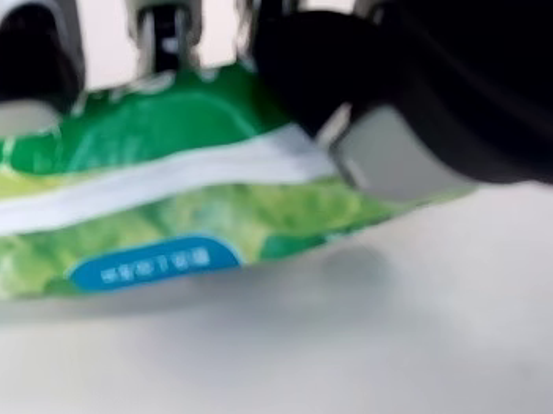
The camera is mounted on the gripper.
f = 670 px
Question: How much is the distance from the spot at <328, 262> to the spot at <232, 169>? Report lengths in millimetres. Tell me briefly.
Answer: Best guess: 34 mm.

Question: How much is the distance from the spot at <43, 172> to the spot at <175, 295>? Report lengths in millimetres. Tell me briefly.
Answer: Best guess: 36 mm.

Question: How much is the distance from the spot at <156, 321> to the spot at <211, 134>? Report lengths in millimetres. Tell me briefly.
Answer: Best guess: 38 mm.

